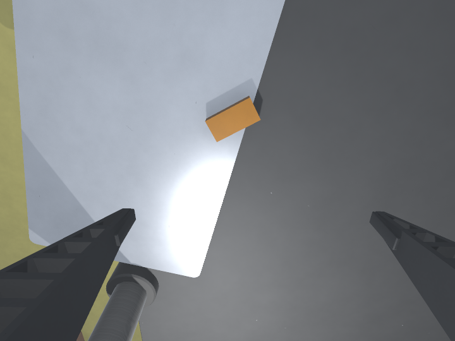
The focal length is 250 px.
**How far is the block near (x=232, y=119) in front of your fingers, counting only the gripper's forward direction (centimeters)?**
23 centimeters

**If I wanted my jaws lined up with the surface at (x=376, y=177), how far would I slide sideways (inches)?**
right by 8 inches

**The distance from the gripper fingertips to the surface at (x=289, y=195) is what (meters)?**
0.29 meters

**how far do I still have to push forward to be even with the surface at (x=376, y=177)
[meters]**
0.24 meters

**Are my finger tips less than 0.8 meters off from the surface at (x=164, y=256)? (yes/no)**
yes

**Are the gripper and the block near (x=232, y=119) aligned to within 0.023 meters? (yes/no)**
yes

